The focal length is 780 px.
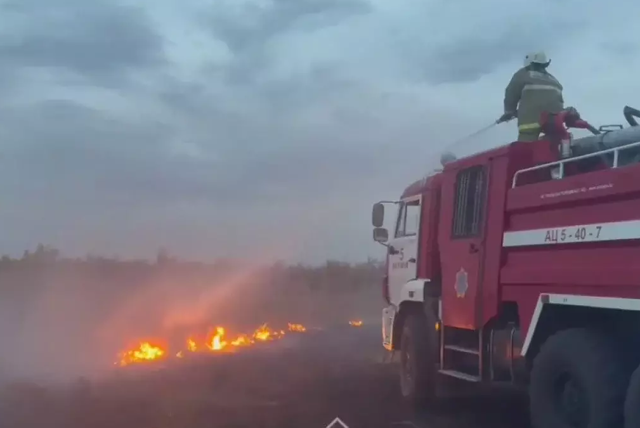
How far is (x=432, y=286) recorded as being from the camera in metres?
10.8

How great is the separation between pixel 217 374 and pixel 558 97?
25.7 ft

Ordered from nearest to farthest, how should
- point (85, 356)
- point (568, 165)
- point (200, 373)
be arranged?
point (568, 165), point (200, 373), point (85, 356)

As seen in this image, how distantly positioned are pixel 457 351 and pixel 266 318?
22730 mm

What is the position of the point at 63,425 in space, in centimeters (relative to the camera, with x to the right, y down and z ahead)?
(-308, 254, 936)

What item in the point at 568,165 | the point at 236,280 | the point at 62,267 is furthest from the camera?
the point at 236,280

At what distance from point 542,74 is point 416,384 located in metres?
4.45

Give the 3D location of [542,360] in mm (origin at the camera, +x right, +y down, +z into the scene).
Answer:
(2213, 1461, 7811)

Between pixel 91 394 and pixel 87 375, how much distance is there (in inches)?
122

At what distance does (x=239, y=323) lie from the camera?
2999 cm

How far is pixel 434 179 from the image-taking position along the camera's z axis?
1117 cm

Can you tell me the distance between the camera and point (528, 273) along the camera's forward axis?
26.9ft

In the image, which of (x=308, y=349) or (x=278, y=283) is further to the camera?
(x=278, y=283)

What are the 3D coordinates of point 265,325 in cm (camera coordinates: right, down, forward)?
(-177, 363, 2539)

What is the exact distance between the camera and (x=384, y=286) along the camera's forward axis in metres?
12.9

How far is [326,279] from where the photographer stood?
48689 mm

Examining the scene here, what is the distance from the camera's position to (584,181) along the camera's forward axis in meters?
7.38

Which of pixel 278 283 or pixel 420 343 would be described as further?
pixel 278 283

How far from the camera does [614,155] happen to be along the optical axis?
24.2 ft

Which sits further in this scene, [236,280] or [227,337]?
[236,280]

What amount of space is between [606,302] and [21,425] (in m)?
6.86

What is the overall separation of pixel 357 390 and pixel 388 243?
2.41 m

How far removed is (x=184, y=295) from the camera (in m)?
35.4
